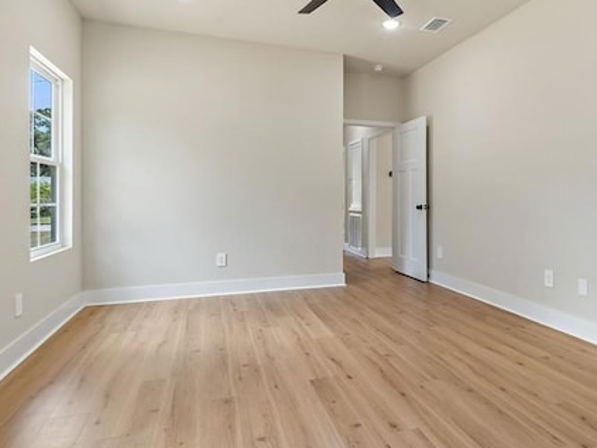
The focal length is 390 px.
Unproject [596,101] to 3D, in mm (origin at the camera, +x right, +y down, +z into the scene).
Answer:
(2093, -863, 2468)

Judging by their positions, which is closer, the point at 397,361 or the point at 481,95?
the point at 397,361

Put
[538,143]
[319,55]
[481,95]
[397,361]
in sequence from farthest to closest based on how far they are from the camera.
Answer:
[319,55] > [481,95] > [538,143] > [397,361]

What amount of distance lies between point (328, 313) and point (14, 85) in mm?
2740

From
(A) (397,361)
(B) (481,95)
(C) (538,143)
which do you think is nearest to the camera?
(A) (397,361)

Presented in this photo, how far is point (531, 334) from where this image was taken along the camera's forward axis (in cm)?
278

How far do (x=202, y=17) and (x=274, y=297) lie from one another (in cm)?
276

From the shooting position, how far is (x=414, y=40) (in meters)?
3.87

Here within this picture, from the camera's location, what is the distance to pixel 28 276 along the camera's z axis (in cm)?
282

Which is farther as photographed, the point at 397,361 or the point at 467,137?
the point at 467,137

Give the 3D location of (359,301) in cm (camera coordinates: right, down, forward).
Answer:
(62, 76, 388)

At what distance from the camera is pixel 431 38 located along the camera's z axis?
3828 millimetres

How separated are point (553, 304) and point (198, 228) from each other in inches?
132

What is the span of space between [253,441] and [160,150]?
3131 mm

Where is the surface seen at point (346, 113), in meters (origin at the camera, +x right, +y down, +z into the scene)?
(0.65, -1.45, 5.04)

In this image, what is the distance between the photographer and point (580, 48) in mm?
2559

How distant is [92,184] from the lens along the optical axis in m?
4.00

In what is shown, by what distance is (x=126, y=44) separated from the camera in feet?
13.1

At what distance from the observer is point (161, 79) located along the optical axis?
13.3 ft

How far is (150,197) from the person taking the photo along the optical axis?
4116 mm

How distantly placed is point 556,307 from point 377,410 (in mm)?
1922

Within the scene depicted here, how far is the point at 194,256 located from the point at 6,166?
1971 mm

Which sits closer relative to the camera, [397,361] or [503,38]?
[397,361]
